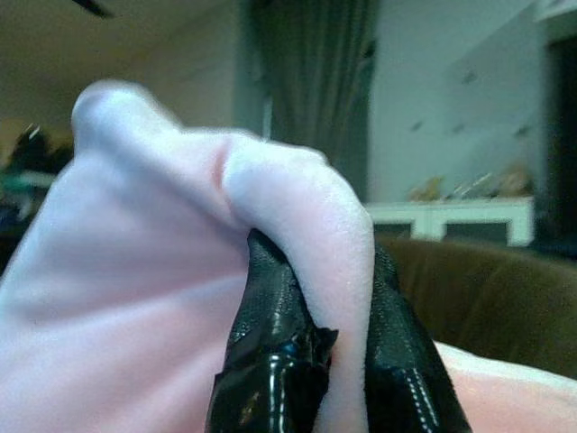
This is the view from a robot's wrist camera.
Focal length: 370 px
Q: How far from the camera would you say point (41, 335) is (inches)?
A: 5 in
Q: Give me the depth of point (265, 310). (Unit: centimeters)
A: 6 cm
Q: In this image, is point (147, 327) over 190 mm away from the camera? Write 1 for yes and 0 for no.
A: 0
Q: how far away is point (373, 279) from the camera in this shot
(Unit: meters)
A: 0.07 m
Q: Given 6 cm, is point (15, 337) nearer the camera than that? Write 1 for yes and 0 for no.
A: 0
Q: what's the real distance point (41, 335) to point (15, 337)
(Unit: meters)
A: 0.01 m
